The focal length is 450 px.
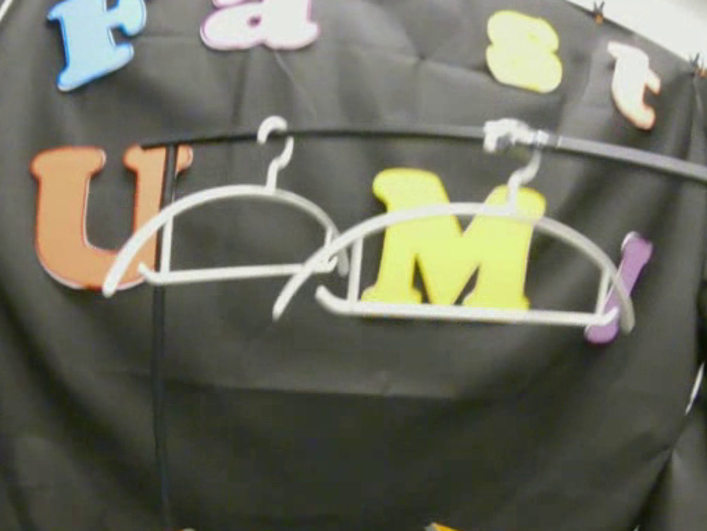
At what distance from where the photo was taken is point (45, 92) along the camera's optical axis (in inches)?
25.02

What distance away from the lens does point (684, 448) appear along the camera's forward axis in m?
0.752

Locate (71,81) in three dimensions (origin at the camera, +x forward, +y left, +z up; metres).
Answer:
(0.645, 0.501, 0.427)

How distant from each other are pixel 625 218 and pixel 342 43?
0.646m

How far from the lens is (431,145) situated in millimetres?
743

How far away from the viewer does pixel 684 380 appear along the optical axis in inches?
31.11

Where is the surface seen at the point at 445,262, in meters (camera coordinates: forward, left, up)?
(0.739, -0.154, 0.010)

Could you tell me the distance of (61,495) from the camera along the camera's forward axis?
66.7 cm

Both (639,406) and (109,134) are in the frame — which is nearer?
(109,134)

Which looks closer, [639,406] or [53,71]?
[53,71]

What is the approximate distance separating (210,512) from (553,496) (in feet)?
2.420

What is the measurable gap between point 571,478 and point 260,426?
2.248ft

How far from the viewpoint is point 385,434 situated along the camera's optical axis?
0.729m

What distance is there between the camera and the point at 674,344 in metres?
0.783

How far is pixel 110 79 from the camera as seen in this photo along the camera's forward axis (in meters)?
0.665

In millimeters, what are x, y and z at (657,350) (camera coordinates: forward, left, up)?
(789, -670, -170)

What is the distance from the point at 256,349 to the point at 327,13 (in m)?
0.721

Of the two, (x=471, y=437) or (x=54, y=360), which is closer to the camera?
(x=54, y=360)

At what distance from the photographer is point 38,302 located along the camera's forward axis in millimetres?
638

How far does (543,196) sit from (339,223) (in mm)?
376

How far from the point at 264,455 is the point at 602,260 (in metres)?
0.749
